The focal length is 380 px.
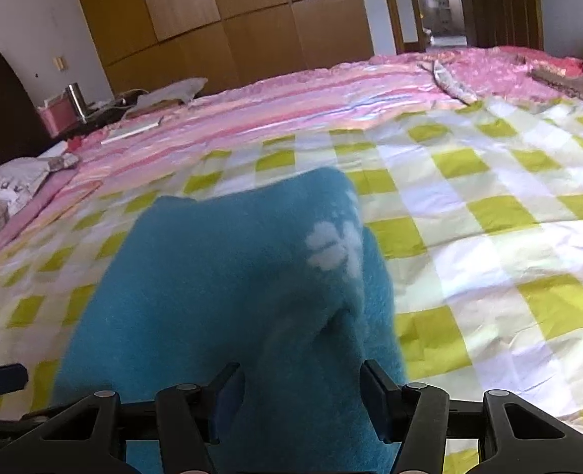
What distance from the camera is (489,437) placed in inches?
2.56

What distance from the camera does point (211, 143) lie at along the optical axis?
0.726 meters

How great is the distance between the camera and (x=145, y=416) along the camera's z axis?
7.8 centimetres

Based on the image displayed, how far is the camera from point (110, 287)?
21.4 centimetres

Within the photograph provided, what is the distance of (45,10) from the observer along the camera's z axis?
1477 millimetres

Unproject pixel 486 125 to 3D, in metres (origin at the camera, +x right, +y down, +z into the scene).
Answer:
(0.284, -0.172, 0.489)

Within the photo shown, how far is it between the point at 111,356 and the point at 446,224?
287mm

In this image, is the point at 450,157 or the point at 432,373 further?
the point at 450,157

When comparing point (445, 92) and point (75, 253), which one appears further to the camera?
point (445, 92)

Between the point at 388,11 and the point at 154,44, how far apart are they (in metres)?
1.584

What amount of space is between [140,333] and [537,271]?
283 millimetres

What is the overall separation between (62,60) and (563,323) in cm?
234.8

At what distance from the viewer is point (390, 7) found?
2291 millimetres

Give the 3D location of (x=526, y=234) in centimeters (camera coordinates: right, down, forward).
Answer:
(20.4, -0.7, 28.4)

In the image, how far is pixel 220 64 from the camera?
2118 mm

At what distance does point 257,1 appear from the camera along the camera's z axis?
1900mm

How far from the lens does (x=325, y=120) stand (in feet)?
2.188

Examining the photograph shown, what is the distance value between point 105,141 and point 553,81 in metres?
1.293

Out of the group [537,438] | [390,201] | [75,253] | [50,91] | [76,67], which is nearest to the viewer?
[537,438]

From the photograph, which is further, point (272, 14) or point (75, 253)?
point (272, 14)

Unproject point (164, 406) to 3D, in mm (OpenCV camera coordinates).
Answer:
(-30, 38, 77)

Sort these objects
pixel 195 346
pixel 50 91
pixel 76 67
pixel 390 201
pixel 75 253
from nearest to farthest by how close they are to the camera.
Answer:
pixel 195 346 → pixel 390 201 → pixel 75 253 → pixel 50 91 → pixel 76 67

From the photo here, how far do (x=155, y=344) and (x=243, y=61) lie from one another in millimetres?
2248
